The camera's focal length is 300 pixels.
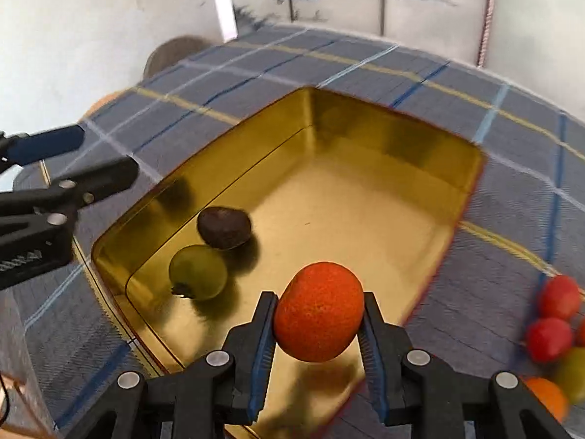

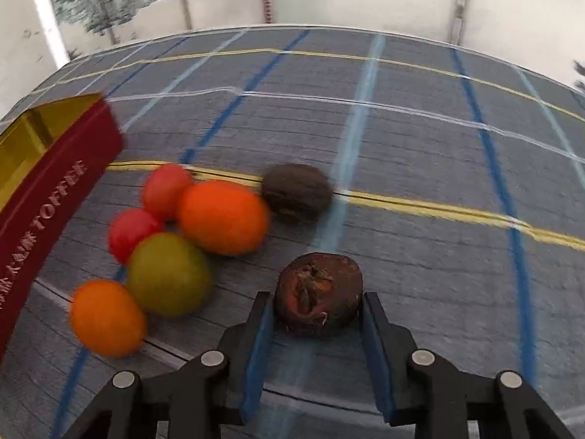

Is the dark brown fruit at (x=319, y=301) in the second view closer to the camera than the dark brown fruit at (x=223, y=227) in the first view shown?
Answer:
Yes.
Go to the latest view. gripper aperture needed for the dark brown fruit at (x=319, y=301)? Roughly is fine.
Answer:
33 millimeters.
